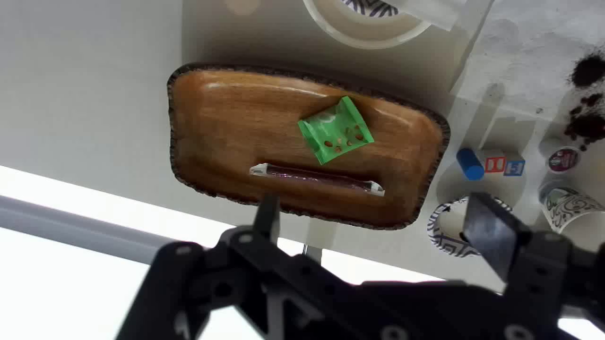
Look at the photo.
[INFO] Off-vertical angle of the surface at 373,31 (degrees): 84
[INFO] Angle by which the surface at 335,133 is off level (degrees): 4
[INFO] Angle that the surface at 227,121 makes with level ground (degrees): 1
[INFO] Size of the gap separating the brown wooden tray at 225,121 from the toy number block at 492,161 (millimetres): 79
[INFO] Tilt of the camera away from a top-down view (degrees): 32
